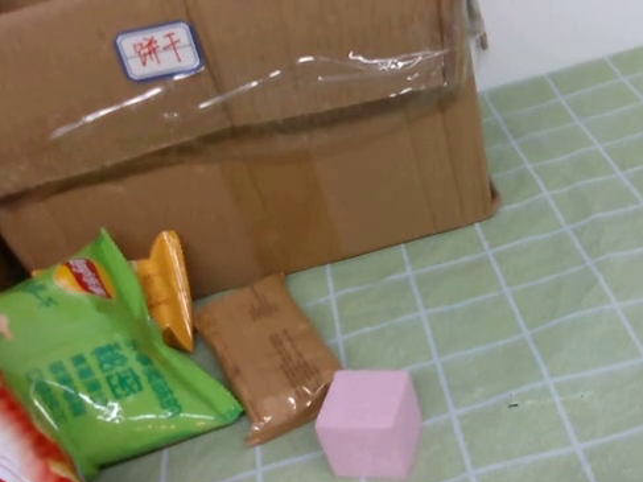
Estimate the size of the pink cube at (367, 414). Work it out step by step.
Real size ≈ 4.9 cm
Edge pixels: (366, 476), (369, 371)
Size in pixels = sqrt((369 - 366)^2 + (476 - 371)^2) = 105 px
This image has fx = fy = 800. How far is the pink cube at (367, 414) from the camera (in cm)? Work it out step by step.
Distance from the camera = focal length * real size / size in pixels = 800 * 4.9 / 105 = 37.3 cm
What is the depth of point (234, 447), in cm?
41.0
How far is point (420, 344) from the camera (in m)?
0.438
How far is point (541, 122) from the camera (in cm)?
59.4
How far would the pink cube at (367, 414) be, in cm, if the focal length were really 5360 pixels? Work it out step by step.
Distance from the camera = focal length * real size / size in pixels = 5360 * 4.9 / 105 = 250.1 cm
